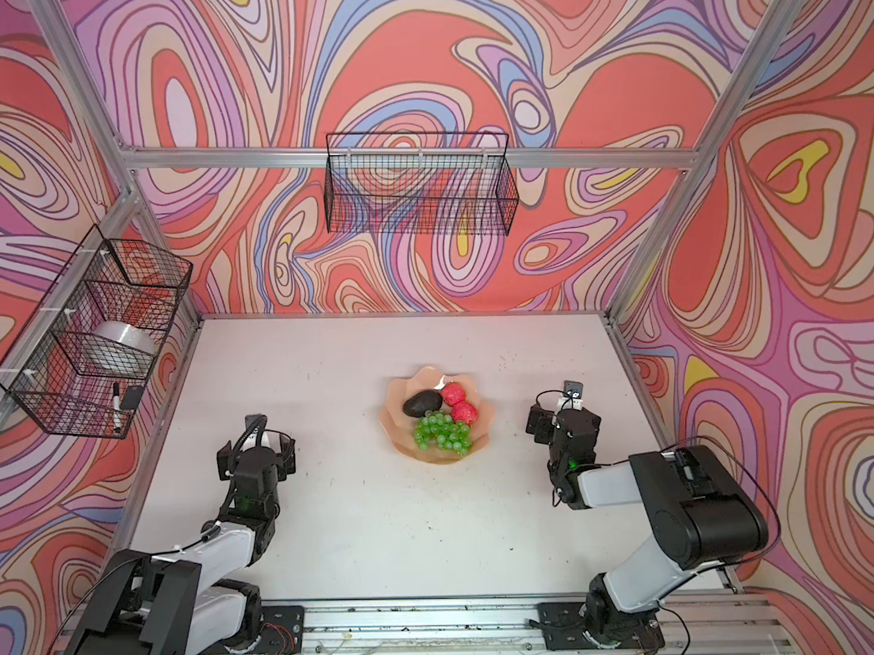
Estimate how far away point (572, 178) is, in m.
0.992
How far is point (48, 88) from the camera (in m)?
0.746
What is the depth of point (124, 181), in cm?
92.9
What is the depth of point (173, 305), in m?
0.807
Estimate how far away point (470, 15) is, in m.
0.771
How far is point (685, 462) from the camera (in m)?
0.555
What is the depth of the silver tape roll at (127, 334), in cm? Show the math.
Real size ≈ 10.6 cm
Edge pixels: (97, 324), (157, 344)
Apparent size = √((157 - 97)² + (344 - 324)²) = 63 px
Focal length ≈ 440 px
Distance from the camera = focal length × real size / apparent size = 440 × 10.6 / 63 = 74.0 cm
